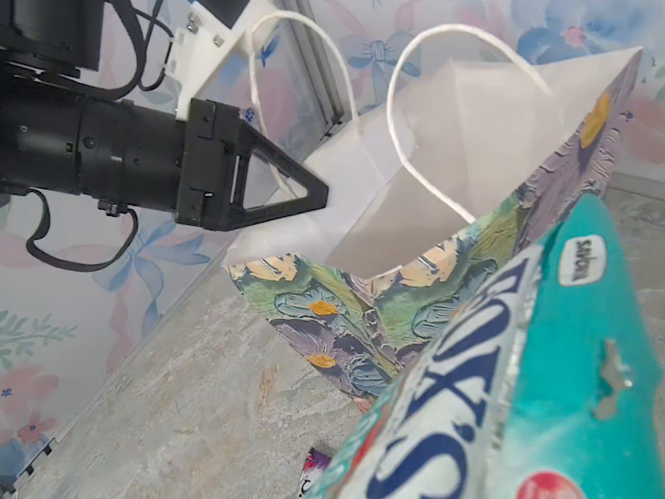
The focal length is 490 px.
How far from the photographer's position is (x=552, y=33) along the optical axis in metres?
0.557

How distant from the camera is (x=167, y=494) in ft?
1.660

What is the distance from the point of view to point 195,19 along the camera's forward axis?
0.303 meters

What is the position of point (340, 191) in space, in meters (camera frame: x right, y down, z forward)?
(0.003, -0.037, 0.354)

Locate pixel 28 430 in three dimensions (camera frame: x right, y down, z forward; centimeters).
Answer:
(-41.9, 23.4, 63.8)

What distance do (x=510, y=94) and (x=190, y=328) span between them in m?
0.481

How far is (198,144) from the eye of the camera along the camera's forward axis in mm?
276

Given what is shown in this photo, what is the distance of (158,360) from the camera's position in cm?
63.1

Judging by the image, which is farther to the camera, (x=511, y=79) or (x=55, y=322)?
(x=55, y=322)

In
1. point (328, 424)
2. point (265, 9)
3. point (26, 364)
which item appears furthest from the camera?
point (26, 364)

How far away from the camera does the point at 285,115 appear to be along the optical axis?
32.30 inches

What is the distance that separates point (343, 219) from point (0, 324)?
1.562ft

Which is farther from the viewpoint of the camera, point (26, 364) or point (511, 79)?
point (26, 364)

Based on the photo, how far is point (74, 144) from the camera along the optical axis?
0.885ft

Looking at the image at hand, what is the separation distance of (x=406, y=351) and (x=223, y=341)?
378 millimetres

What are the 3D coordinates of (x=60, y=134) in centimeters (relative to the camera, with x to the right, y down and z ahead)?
(-14.9, -5.8, 26.7)

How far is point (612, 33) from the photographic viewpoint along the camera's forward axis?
1.696 ft

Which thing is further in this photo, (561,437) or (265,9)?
(265,9)

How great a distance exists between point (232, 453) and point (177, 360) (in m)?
0.159

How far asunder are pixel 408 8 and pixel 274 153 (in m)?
0.423

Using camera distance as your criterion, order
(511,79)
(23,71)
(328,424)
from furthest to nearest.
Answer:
(328,424) → (511,79) → (23,71)

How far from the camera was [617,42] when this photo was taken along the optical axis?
52.0 centimetres

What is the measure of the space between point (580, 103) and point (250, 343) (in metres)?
0.431
